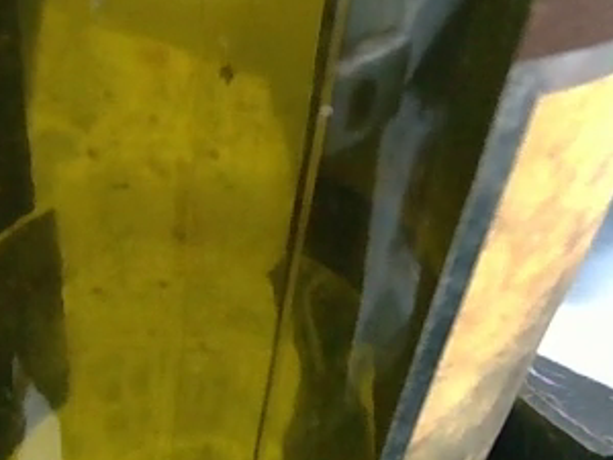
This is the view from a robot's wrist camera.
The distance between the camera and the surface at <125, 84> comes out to 51 mm.
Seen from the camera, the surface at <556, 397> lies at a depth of 98 mm.
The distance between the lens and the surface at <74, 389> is 66 mm.
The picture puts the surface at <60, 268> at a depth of 59 mm.
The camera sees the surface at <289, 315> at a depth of 62 mm.
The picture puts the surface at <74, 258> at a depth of 59 mm.
